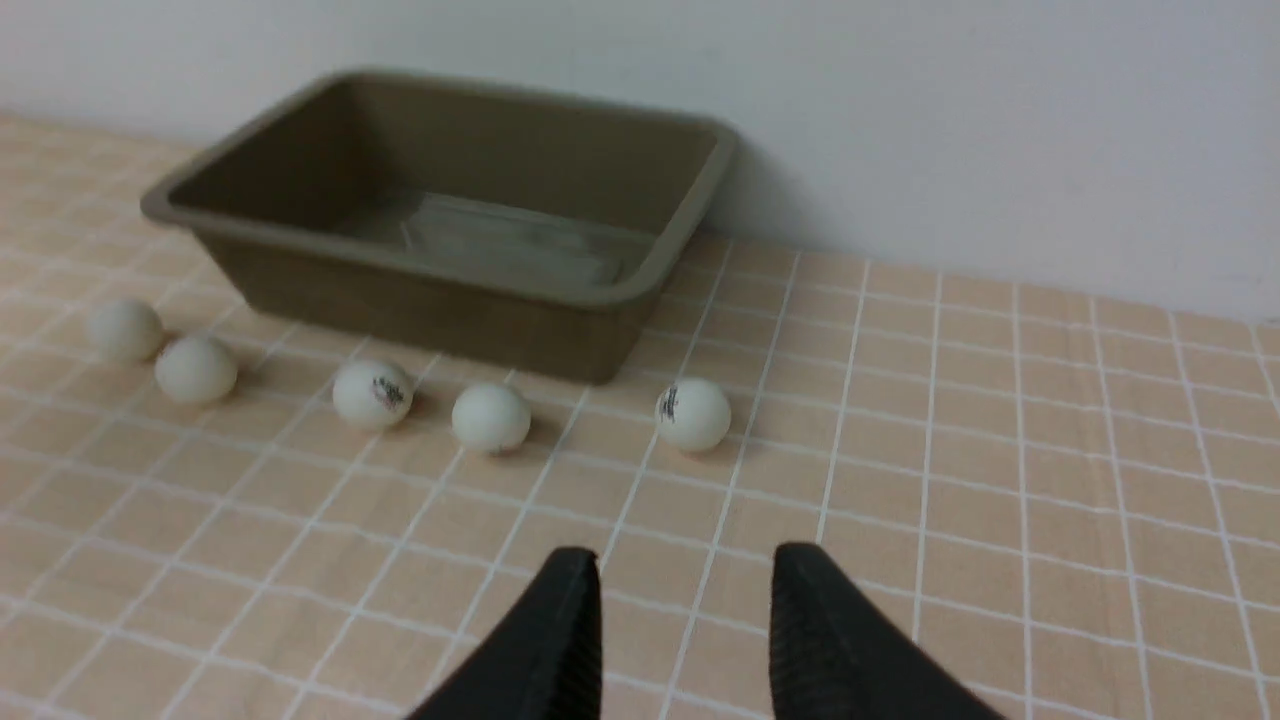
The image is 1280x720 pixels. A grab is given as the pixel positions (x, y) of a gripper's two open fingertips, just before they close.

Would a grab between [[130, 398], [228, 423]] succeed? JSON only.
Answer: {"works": false, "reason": "slips"}

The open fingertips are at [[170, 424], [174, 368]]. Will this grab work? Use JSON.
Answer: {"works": true}

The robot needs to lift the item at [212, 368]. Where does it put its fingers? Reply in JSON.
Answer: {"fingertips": [[151, 393], [235, 403]]}

